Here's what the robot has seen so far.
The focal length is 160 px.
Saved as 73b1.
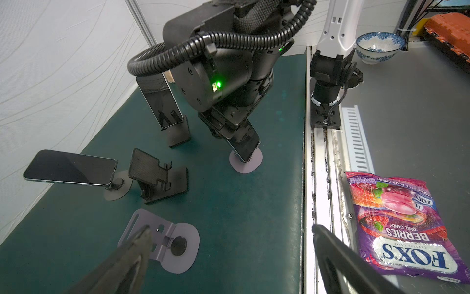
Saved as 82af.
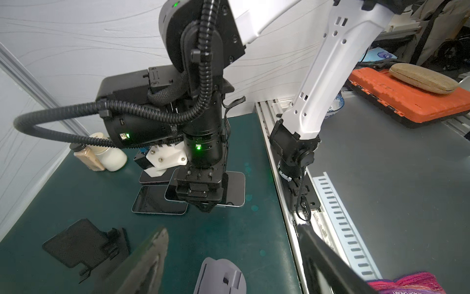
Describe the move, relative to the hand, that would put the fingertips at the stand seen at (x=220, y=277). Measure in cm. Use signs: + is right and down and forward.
[-1.6, 19.5, 7.4]
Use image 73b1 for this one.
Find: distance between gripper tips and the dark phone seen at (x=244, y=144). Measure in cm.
26.4
